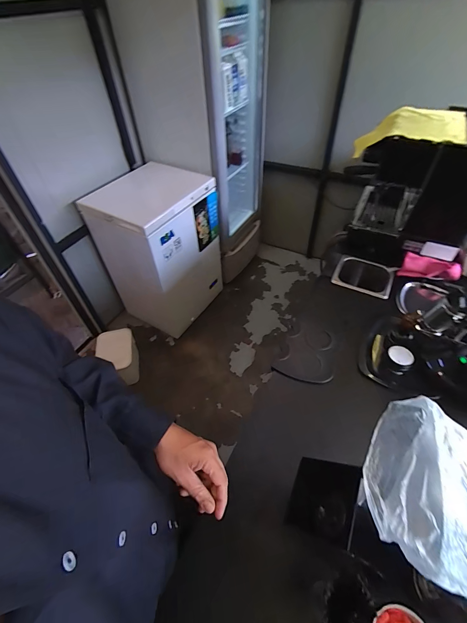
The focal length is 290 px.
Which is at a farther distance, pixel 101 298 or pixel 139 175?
pixel 101 298

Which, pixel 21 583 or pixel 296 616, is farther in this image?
pixel 296 616

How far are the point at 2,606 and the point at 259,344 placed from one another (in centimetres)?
179.9

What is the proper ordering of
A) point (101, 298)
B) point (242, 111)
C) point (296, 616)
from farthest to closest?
point (101, 298) → point (242, 111) → point (296, 616)

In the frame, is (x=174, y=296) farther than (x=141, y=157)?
Yes

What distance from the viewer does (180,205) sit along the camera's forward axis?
1.444m

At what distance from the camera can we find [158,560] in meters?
0.389

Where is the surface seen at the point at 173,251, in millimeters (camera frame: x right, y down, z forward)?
(-312, -312, 1521)

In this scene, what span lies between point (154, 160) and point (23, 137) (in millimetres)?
645

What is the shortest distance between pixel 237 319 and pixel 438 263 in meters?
1.365

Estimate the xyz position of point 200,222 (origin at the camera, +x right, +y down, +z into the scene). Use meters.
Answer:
(-0.185, -0.499, 1.637)

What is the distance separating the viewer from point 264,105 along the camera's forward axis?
6.038ft

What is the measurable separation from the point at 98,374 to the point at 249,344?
1.511 metres

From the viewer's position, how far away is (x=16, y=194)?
4.051ft

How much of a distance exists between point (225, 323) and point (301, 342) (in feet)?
4.336

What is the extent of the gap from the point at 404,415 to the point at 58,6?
1.684 m

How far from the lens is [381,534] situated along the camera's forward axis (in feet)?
0.852

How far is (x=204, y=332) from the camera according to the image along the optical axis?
2.034 m

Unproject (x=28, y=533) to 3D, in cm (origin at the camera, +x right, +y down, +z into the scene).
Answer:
(-13.2, 14.3, 18.8)

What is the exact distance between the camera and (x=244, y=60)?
5.424 feet

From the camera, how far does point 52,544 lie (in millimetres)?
198

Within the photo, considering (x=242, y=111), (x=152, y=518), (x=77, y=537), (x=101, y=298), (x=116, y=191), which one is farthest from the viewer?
(x=101, y=298)

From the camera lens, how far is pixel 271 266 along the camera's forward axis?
251.7cm
